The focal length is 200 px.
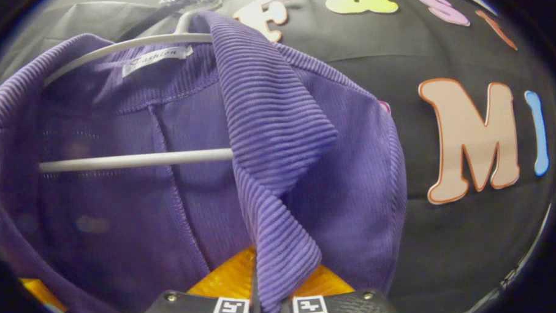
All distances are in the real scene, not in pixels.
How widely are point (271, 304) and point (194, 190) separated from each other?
9.3 centimetres

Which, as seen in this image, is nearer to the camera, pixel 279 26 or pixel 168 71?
pixel 168 71

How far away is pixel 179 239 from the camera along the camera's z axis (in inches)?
4.77

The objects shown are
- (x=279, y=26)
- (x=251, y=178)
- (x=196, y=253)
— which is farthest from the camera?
(x=279, y=26)

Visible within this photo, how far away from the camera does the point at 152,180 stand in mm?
113

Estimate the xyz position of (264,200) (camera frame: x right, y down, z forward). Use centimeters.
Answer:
(-0.6, 2.2, 8.5)

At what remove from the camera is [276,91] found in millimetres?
91

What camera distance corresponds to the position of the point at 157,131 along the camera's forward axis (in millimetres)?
112

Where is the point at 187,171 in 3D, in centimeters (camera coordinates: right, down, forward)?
(-5.9, 1.1, 11.8)

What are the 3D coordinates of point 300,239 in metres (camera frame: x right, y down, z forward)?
(0.010, 0.042, 0.082)

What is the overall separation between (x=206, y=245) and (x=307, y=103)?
0.127m

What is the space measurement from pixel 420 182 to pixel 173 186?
1.485ft

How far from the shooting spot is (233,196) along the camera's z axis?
0.126m

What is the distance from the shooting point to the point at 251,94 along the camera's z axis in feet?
0.283

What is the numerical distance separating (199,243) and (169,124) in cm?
9.9

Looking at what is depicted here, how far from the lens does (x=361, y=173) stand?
0.429 ft

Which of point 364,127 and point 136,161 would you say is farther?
point 364,127

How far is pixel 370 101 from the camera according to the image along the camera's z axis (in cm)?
13.5

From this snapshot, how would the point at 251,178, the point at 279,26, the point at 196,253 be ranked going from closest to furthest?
the point at 251,178 < the point at 196,253 < the point at 279,26

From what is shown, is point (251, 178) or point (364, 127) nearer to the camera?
point (251, 178)

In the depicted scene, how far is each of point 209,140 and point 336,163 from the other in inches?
3.41

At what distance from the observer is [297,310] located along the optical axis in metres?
0.051
